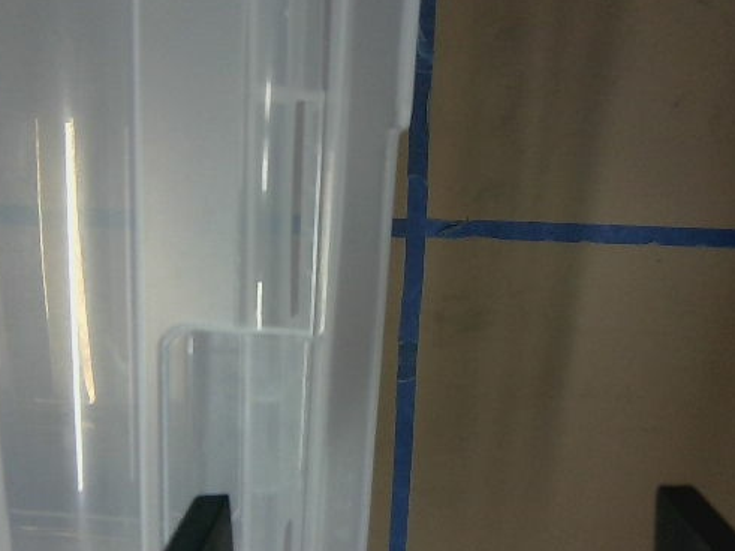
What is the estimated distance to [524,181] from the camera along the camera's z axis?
1.125 ft

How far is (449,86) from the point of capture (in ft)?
1.080

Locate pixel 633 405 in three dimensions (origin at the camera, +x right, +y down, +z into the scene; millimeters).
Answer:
(147, 71, 379)

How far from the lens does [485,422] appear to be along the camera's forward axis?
0.383 metres

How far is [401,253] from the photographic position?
0.355m

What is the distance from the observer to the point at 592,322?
1.198 feet

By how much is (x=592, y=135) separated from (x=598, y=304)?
0.089 meters

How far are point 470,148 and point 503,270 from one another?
66 millimetres

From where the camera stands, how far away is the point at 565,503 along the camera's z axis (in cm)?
39.8

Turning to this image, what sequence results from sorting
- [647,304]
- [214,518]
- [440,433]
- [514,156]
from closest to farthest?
[214,518] < [514,156] < [647,304] < [440,433]

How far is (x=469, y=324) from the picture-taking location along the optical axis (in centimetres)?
36.6

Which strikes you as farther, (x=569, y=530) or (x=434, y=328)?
(x=569, y=530)

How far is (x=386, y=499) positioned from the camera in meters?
0.398

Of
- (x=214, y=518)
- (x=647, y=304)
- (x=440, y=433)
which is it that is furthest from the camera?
(x=440, y=433)

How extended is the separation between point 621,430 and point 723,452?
6.1 cm

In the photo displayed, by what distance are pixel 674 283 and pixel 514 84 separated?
0.445 feet

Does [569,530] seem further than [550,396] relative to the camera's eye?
Yes

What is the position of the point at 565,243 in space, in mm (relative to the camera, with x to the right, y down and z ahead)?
(102, -17, 352)

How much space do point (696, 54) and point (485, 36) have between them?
0.103 m

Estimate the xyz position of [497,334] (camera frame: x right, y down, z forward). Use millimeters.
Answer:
(69, 31, 368)

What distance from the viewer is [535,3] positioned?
1.042 feet

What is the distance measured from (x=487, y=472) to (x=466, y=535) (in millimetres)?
43
